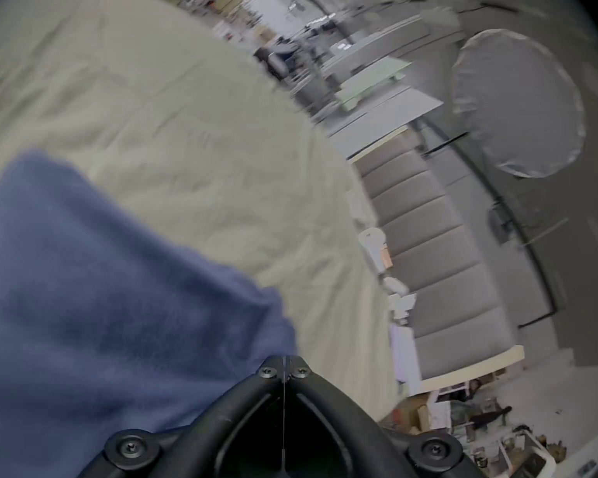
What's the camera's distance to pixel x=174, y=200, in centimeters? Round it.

~16 centimetres

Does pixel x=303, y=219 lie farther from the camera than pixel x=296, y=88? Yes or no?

no

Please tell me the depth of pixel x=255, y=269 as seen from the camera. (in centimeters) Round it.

~21 centimetres

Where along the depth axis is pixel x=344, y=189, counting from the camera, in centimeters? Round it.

~70 centimetres

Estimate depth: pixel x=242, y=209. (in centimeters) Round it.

~24 centimetres

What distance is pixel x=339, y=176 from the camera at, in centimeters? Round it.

~75 centimetres

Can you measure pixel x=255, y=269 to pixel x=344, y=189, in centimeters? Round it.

~56 centimetres

